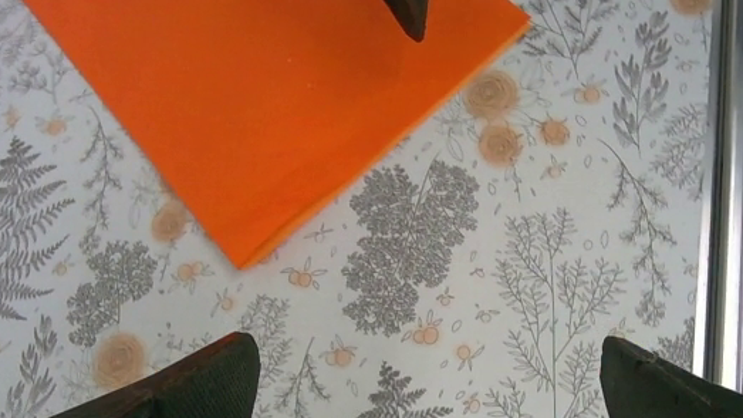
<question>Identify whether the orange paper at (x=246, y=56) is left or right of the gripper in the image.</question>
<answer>left</answer>
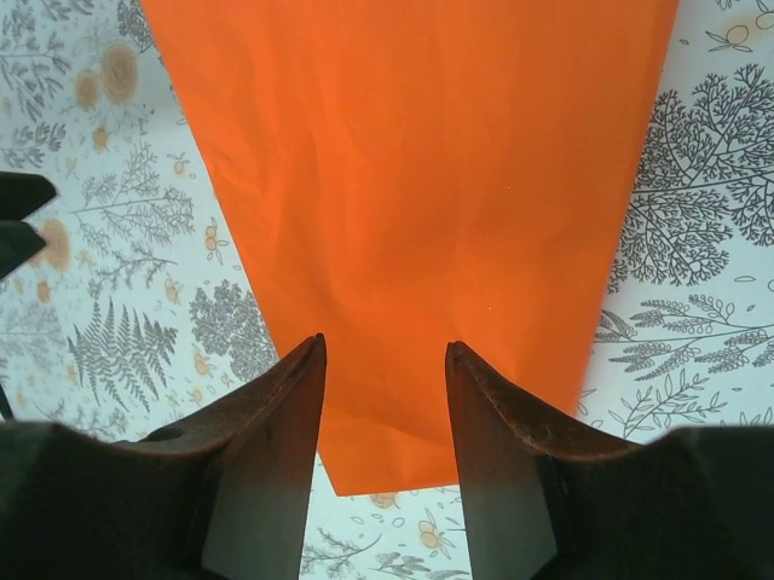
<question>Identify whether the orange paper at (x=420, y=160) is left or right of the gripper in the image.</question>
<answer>right</answer>
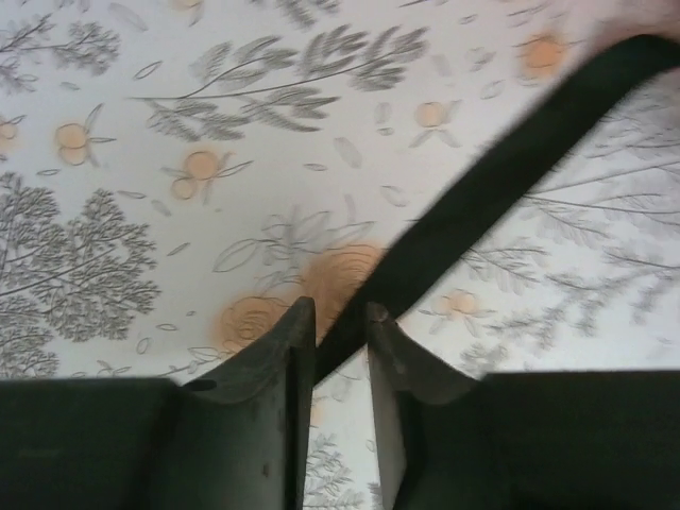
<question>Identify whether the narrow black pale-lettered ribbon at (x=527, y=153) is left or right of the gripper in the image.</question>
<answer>right</answer>
